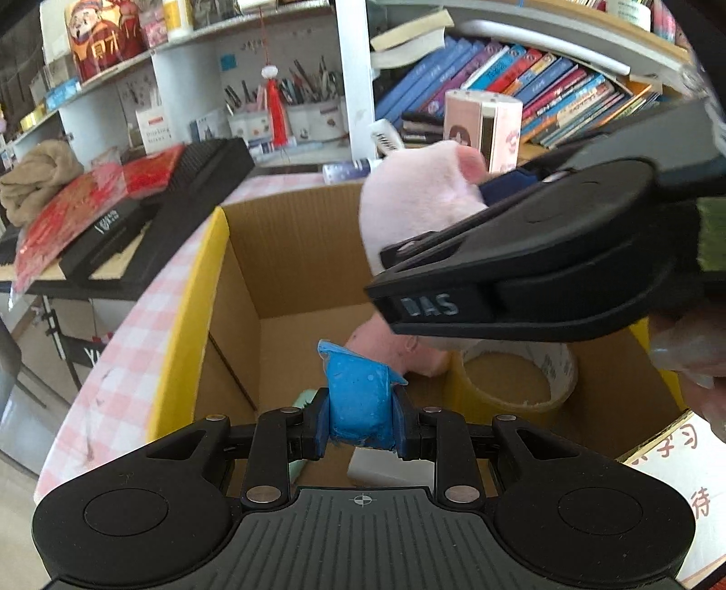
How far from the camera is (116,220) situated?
1.226 ft

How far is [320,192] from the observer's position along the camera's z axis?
0.222 metres

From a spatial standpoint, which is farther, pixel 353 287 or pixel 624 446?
pixel 353 287

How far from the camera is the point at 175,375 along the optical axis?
12.2cm

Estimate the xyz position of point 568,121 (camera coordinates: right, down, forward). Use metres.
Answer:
(0.361, -0.341, 0.450)

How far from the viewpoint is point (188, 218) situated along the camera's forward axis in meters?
0.425

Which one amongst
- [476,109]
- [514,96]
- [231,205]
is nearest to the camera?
[231,205]

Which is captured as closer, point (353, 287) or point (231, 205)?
point (231, 205)

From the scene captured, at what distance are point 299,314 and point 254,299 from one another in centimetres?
4.3

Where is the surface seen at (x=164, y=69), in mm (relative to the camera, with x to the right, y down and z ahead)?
(-404, -494, 459)

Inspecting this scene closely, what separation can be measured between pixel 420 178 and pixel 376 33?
1.567ft

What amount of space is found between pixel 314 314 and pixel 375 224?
0.151m

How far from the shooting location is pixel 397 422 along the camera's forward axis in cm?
10.7

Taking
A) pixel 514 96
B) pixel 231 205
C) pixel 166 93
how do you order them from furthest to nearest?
pixel 166 93 > pixel 514 96 > pixel 231 205

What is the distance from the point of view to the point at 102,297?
1.249ft

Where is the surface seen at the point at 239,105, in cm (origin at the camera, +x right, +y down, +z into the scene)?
(-28.3, -46.6, 62.0)

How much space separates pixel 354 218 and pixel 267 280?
0.086 metres

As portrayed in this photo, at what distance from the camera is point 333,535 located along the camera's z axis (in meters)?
0.049

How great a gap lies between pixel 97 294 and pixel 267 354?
0.335 metres

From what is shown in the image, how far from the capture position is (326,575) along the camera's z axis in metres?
0.040

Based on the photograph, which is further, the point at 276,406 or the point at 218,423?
the point at 276,406

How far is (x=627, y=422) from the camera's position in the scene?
140 mm

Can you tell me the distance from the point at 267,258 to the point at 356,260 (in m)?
0.069
